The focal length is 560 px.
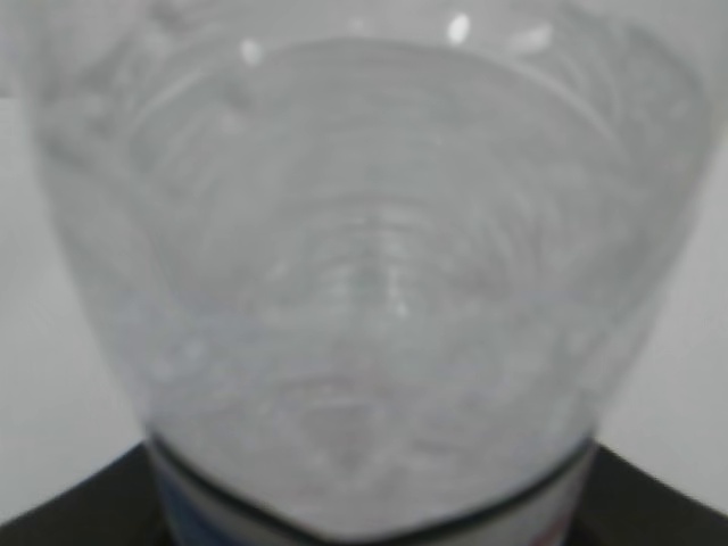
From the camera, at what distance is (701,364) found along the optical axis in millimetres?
236

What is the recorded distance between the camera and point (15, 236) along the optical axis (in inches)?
12.66

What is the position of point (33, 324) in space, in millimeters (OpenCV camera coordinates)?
(-159, 35, 268)

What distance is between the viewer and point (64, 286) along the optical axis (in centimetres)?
28.8

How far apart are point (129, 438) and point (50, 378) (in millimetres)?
53

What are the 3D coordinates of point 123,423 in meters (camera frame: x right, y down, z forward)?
(-0.097, 0.069, 0.225)

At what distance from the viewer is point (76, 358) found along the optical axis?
25.1 centimetres

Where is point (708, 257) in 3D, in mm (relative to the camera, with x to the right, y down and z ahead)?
(173, 3, 285)

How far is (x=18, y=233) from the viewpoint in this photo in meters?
0.323

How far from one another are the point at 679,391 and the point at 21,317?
0.297 m

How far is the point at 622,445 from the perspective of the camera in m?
0.210

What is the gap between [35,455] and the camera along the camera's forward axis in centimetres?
21.6

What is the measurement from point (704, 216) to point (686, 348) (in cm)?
10.3

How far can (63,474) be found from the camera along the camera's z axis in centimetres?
20.9

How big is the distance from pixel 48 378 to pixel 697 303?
294 mm

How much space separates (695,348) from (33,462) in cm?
27.2

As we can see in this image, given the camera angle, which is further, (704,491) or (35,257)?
(35,257)

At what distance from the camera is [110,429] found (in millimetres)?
223
